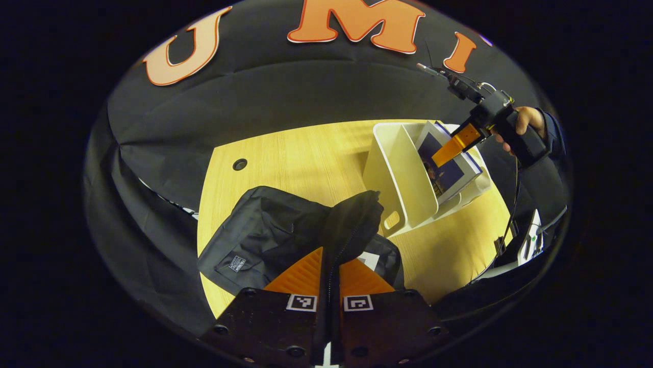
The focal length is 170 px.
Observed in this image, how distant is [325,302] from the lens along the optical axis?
0.068 meters

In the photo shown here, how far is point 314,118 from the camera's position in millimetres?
554

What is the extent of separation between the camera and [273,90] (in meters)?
0.382

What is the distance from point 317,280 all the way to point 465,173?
1.017ft

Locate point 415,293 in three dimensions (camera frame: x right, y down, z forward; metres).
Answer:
(0.050, 0.066, 0.062)

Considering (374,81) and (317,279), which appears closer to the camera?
(317,279)

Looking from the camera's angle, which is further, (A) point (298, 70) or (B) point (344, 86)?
(B) point (344, 86)

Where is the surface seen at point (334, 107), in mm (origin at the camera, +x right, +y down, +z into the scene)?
(32, -321, 512)

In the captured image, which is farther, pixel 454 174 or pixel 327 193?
pixel 327 193

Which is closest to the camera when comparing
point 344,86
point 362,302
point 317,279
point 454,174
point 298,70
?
point 362,302

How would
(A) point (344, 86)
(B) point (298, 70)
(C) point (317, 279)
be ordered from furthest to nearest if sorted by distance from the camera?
(A) point (344, 86) → (B) point (298, 70) → (C) point (317, 279)

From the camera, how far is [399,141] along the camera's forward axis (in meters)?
0.367

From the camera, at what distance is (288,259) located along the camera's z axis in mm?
293

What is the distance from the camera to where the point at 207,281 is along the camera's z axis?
0.293 metres

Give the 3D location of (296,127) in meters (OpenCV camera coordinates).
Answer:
(-0.113, -0.261, 0.575)

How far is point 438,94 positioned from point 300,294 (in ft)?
2.620

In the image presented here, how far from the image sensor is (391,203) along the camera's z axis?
1.019ft

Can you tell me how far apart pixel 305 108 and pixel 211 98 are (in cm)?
32.1

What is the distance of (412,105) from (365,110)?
221 millimetres

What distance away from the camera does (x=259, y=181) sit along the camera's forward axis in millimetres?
474

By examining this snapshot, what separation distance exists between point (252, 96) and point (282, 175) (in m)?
0.299

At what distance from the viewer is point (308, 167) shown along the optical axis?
19.65 inches

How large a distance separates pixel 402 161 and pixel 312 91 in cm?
35.6
